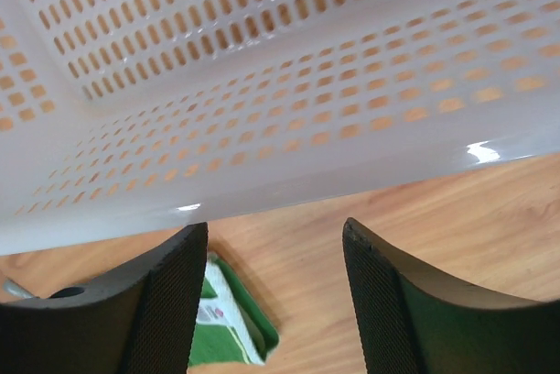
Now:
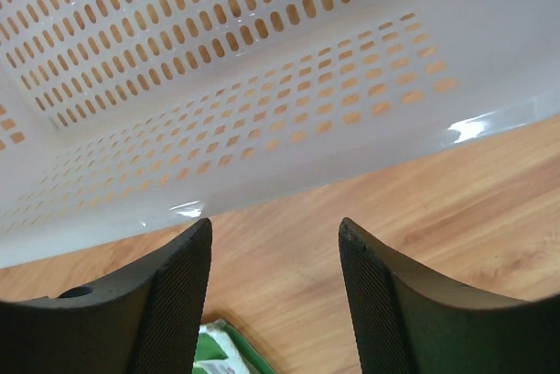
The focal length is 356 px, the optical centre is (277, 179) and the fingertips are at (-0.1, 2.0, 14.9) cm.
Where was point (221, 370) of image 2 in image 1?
[208, 312]
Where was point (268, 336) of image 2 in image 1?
[264, 276]
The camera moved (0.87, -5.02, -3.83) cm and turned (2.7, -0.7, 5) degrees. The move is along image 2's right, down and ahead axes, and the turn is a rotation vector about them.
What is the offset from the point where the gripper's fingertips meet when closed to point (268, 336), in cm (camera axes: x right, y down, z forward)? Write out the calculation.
Same point in image 1: (264, 276)
Lens distortion: small
Corrected for the turn = (264, 276) rotated by (-2.7, 0.7, -5) degrees = (278, 295)
Disparity in y = 295 - 336 = -41 px
Pixels from centre = 295 - 179 = 116 px
Depth = (focal length · move down - pixels from centre · move ahead) / disparity = (356 · (-5.02) - 116 · (-3.83)) / (-41) = (-1787.12 - (-444.28)) / (-41) = -1342.84 / (-41) = 32.8 cm
Right of the camera = (x - centre x) · depth / focal length = (268 - 277) · 32.8 / 356 = -0.8 cm
Down from the camera = (y - centre y) · depth / focal length = (336 - 179) · 32.8 / 356 = 14.5 cm
Offset = (right, down, depth) - fingertips = (-0.8, 14.5, 32.8) - (-0.1, 2.0, 14.9) = (-0.7, 12.5, 17.9) cm
Would the fingertips close on that exact spot? no
